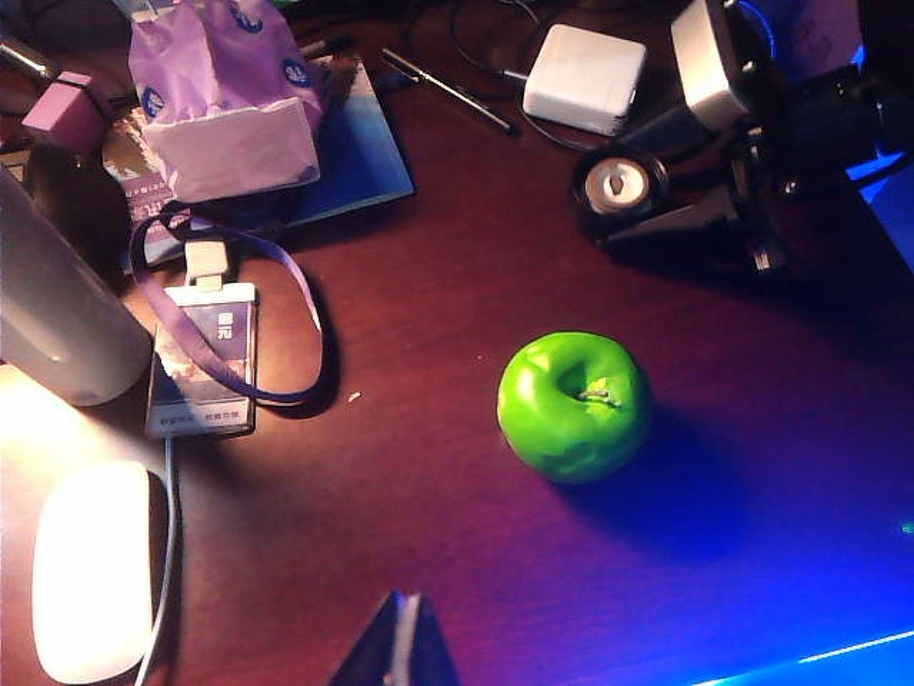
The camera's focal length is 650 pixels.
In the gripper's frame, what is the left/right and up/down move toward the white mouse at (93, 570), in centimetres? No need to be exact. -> To center the white mouse at (93, 570) on the tool axis, the gripper moves 19cm to the left and 19cm down.
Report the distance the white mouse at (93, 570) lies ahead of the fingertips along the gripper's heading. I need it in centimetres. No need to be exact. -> Ignoring sideways offset, the white mouse at (93, 570) is ahead of the fingertips along the approach axis by 17cm.
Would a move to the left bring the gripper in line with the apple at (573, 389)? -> no
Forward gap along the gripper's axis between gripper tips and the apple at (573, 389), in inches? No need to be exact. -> The forward offset of the apple at (573, 389) from the gripper's fingertips along the approach axis is 8in.
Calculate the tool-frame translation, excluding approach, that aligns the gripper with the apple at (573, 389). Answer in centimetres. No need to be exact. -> In the gripper's own frame, pointing the fingers straight at the apple at (573, 389) calls for a shift of 6cm to the right and 9cm down.
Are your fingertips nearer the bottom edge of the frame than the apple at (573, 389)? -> Yes.
